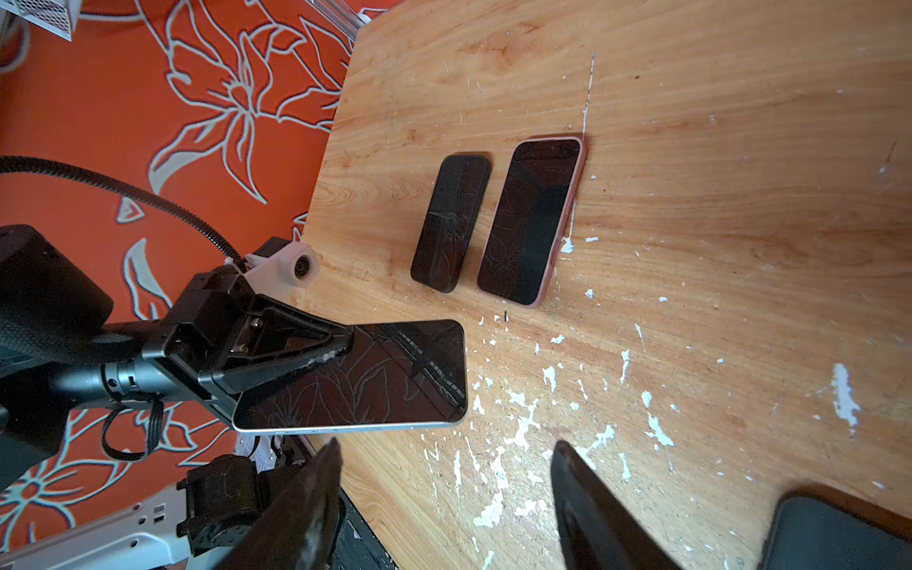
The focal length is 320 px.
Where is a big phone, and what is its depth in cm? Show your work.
Position in the image: (394, 384)
Endpoints: (267, 383), (465, 372)
Size in the image = √((465 - 267)² + (383 - 372)²) = 198 px
Actual size ≈ 13.0 cm
Distance from the camera = focal length × actual size / size in the image = 320 × 13.0 / 198 = 21.0 cm
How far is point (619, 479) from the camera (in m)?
0.225
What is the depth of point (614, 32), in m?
0.291
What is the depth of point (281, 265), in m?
0.278
